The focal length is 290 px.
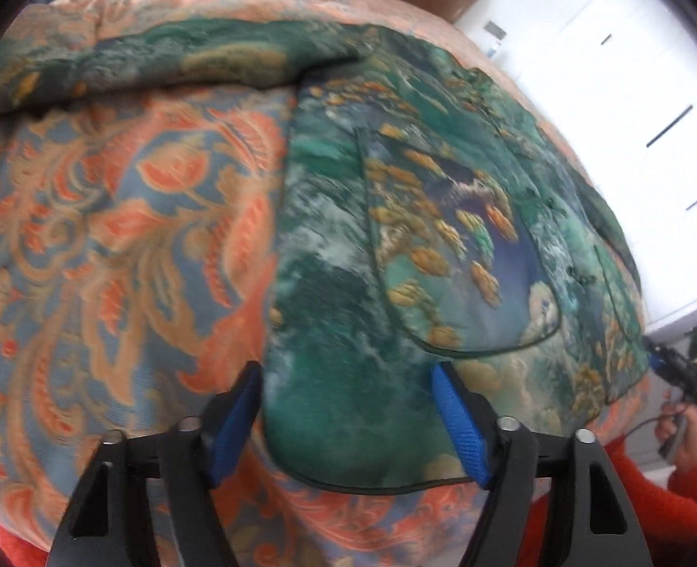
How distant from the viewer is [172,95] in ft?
0.521

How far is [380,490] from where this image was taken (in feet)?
0.284

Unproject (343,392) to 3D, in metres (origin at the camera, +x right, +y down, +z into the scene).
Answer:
(-0.002, 0.039, 0.097)

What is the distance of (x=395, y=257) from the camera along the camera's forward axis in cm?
13.0

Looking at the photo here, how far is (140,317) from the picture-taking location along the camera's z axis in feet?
0.360

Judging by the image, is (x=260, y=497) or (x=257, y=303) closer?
(x=260, y=497)

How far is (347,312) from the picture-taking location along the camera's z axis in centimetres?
11.0

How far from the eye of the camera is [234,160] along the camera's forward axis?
0.517 ft

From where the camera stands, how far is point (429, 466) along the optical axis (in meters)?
0.095

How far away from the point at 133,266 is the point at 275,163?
0.104m

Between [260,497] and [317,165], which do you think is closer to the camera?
[260,497]

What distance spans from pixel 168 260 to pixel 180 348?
0.046 meters

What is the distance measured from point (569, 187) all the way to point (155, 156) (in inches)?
20.50

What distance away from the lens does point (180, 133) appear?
0.492 feet

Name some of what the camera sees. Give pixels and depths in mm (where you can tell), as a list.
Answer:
- green shirt (350, 271): 118 mm
- bedspread (116, 207): 120 mm
- red sleeve (652, 500)
- large curved pocket (461, 244): 153 mm

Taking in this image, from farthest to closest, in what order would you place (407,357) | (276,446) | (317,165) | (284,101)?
(284,101) > (317,165) > (407,357) > (276,446)

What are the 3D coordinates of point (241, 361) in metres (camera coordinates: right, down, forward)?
(-0.052, 0.038, 0.129)

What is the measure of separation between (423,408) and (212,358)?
98mm
